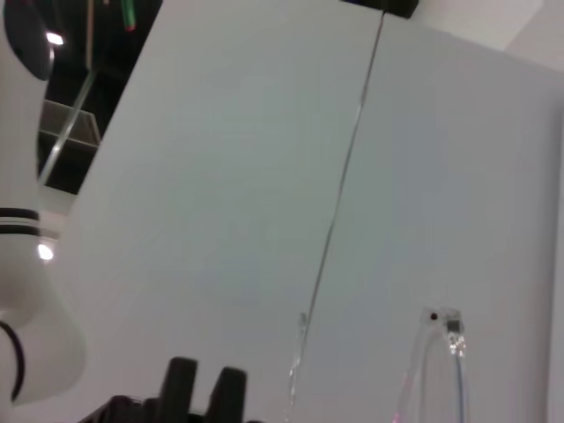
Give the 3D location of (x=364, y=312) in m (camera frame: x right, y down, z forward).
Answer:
(0.118, 0.155, 0.828)

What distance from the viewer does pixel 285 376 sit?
0.78 meters

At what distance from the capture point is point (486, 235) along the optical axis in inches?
34.87

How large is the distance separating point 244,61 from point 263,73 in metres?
0.04

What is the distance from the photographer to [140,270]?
0.80 meters

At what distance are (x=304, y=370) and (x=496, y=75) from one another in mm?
629

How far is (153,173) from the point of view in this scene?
84.7cm

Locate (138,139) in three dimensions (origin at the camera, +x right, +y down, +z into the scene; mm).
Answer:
(-239, -117, 859)

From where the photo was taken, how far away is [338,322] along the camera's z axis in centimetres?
81.8

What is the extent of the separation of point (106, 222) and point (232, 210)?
0.627 feet

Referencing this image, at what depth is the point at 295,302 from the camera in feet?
2.69

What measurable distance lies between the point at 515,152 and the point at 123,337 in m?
0.71

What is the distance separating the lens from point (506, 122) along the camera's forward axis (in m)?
0.95

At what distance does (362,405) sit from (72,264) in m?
0.47

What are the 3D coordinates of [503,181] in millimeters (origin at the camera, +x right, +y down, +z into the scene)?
(367, -54, 917)

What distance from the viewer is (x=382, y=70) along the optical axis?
94.9 cm

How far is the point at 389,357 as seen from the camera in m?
0.81

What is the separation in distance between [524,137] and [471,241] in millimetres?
225
